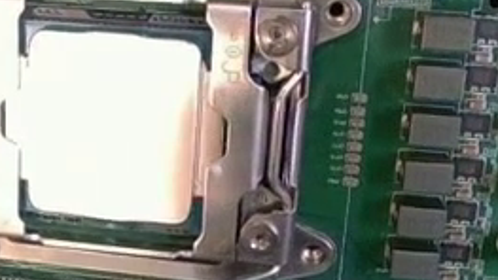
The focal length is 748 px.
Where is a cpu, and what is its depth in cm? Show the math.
Location: (110, 127)
Edges: (10, 115), (197, 135)
Span in the image = sqrt((197 - 10)**2 + (135 - 115)**2) = 188 px
Actual span ~ 4.2 cm
Distance = focal length * actual span / span in the image = 748 * 4.2 / 188 = 16.7 cm
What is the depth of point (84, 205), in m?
0.170
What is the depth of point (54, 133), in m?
0.168
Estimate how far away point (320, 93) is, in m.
0.164
